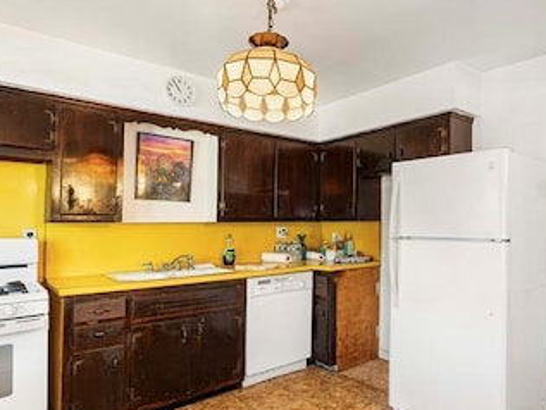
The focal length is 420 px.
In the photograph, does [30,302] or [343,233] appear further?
[343,233]

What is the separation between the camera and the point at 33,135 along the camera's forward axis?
3123 millimetres

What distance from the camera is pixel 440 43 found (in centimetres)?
279

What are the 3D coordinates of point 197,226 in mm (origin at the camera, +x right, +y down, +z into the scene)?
(-642, 208, 4068)

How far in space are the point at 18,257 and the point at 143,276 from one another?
777 millimetres

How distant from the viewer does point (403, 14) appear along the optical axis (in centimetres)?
244

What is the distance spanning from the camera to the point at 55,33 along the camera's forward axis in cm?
311

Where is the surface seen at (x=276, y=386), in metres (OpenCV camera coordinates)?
(0.07, 1.53, 3.51)

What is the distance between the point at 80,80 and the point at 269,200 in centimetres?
178

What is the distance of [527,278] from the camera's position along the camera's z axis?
2406 millimetres

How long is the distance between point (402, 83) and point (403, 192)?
3.86 ft

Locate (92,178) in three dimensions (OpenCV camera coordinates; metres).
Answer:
(-1.25, -0.19, 3.33)

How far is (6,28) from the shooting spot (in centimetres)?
304

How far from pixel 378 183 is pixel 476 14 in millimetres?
1857

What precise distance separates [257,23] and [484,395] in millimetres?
2677

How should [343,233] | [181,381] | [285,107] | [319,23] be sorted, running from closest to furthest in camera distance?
[285,107], [319,23], [181,381], [343,233]

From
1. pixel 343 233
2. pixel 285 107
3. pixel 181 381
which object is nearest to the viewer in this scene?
pixel 285 107

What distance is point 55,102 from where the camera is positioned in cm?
322

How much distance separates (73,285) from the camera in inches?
122

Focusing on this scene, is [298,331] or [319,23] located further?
[298,331]

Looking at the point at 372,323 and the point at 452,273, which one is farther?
the point at 372,323

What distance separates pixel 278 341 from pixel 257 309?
1.26ft

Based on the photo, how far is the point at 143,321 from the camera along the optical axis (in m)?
3.09
